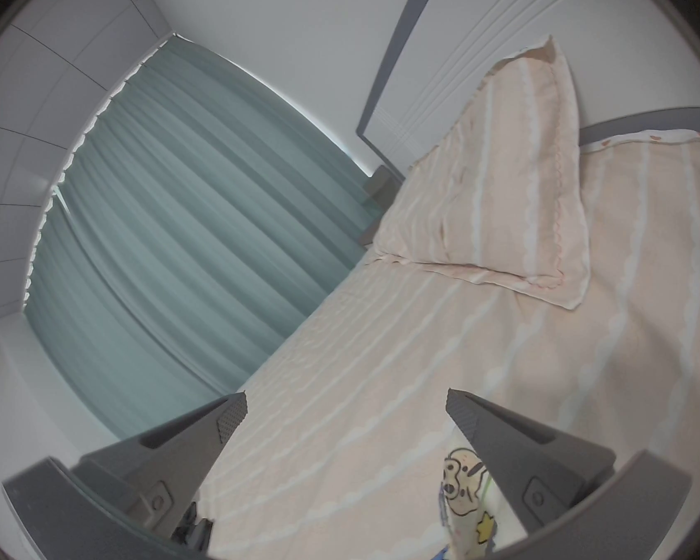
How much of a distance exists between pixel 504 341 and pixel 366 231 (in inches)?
48.73

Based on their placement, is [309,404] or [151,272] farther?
[151,272]

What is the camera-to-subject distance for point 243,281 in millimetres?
1224

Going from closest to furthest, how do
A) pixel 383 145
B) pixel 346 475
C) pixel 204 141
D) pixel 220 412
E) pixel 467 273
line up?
pixel 220 412
pixel 346 475
pixel 467 273
pixel 383 145
pixel 204 141

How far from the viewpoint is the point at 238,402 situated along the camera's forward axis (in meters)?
0.079

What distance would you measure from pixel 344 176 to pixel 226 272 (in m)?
0.958

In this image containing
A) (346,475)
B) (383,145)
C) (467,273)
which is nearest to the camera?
(346,475)

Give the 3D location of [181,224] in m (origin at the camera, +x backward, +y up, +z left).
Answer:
(-1.098, 0.363, 1.055)

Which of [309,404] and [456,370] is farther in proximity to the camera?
[309,404]

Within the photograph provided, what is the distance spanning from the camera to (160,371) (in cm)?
117.0

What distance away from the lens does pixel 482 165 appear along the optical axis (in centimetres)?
26.2

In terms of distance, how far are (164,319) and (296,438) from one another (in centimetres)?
141.1

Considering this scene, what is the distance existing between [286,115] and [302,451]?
162.9 centimetres

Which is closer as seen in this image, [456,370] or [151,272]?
[456,370]

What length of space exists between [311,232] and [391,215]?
715mm

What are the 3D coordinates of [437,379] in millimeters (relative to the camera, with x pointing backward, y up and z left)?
(-218, -111, -100)

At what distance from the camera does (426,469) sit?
144 millimetres

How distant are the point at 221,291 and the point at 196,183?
0.707 m

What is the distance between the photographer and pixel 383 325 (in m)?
0.407

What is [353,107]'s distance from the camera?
2.587 ft

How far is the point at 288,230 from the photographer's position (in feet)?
4.093

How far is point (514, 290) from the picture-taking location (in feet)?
0.701

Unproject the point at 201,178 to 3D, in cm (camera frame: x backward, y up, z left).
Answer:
(-108.8, 64.2, 91.6)
